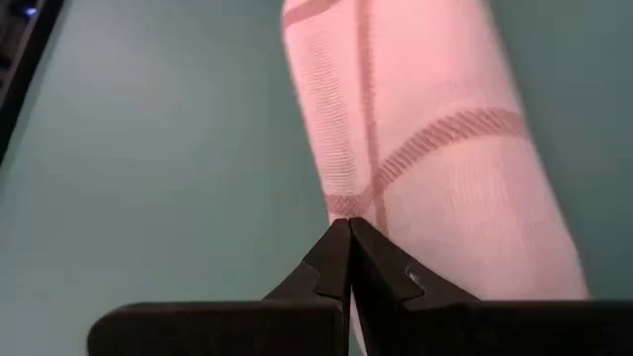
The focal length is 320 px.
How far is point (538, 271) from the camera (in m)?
0.097
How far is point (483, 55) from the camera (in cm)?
11.6
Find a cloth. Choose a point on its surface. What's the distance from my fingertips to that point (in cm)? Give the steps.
Where the fingertips would meet: at (349, 237), depth ≈ 11.0 cm
Cloth: at (429, 167), depth ≈ 10.9 cm
Ahead = object depth − fingertip depth = 10.9 − 11.0 = -0.1 cm
Right of the fingertips ≈ 2.8 cm
Down from the fingertips ≈ -2.4 cm
Distance = √(ahead² + right² + down²) = √((-0.1)² + 2.8² + (-2.4)²) = 3.7 cm
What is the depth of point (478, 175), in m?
0.104
